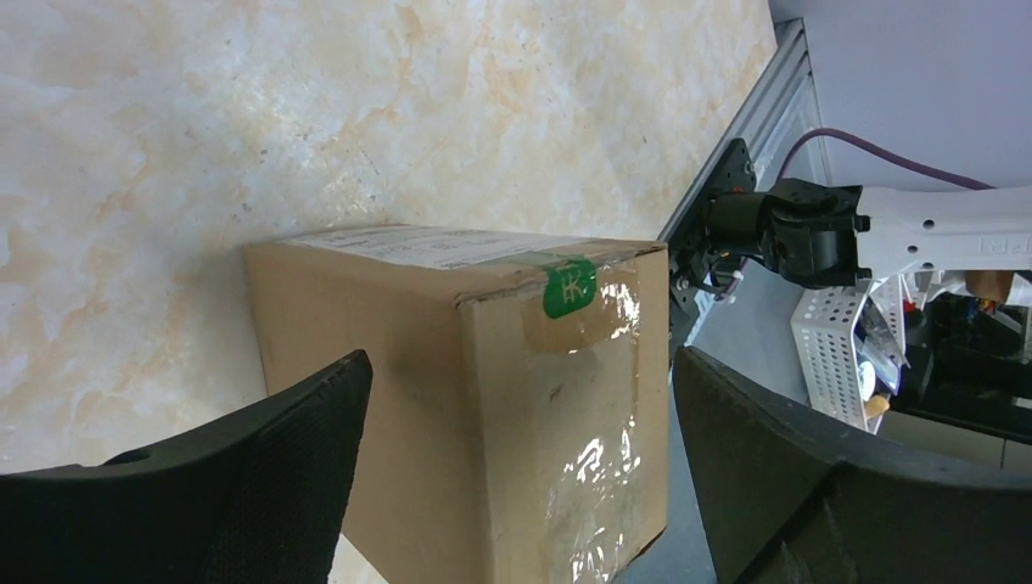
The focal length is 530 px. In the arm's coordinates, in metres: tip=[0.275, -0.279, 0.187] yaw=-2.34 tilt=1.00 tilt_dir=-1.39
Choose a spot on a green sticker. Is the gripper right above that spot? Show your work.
Green sticker: at (568, 287)
Going straight down, the gripper lands at: (524, 360)
Error right in the picture ≈ 0.010 m
Error up in the picture ≈ 0.020 m
Picture right, in the arm's axes = (cos(yaw), sin(yaw)) = (cos(-2.34), sin(-2.34)) = (-0.696, -0.718)
Picture up, in the arm's axes = (-sin(yaw), cos(yaw)) = (0.718, -0.696)
Move = error right * picture right + error up * picture up = 0.010 * (-0.696, -0.718) + 0.020 * (0.718, -0.696) = (0.007, -0.021) m
New position = tip + move = (0.275, -0.279) + (0.007, -0.021) = (0.282, -0.300) m
Length of the move = sqrt(0.007^2 + (-0.021)^2) = 0.022 m
Lined up (within 0.02 m)? 0.022 >= 0.02, so no
